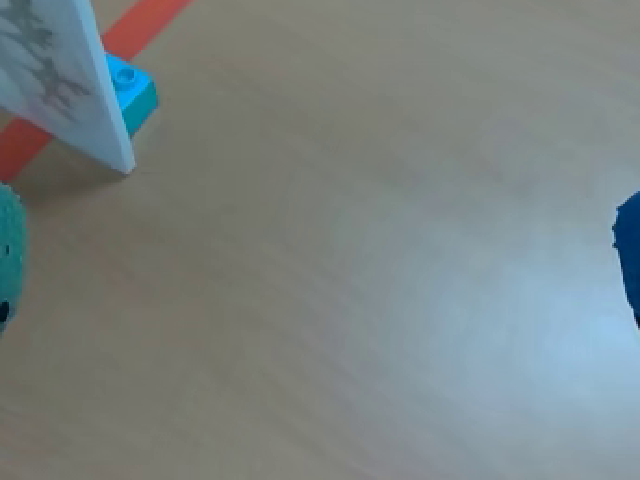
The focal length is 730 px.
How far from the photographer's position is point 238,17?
0.357 metres

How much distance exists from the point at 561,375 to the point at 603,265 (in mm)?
54

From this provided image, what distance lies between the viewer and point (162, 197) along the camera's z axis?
319mm

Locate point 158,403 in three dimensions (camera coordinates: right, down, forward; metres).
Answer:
(-0.060, 0.061, 0.286)

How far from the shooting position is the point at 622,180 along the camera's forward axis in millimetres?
324

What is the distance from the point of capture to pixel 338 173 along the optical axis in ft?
1.063

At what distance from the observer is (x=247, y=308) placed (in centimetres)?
30.0

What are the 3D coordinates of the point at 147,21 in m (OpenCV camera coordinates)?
(-0.083, -0.107, 0.355)

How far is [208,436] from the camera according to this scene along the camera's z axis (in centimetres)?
28.1

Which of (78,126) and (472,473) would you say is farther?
(78,126)

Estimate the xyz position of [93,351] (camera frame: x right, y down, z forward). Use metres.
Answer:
(-0.087, 0.043, 0.293)

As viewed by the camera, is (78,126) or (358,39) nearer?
(78,126)

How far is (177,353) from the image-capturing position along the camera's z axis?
0.962ft

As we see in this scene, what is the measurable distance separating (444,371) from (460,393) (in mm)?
11

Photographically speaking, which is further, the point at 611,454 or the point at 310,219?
the point at 310,219

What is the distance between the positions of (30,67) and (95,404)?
0.423ft

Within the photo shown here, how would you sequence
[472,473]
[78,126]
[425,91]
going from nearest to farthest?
[472,473], [78,126], [425,91]

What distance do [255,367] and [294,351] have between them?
1.6 cm

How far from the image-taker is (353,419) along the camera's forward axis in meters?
0.283

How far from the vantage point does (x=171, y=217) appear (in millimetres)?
315

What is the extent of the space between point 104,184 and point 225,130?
0.057 metres

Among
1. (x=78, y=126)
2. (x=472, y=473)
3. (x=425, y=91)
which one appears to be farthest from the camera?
(x=425, y=91)

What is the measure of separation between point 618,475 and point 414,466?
7.9 cm
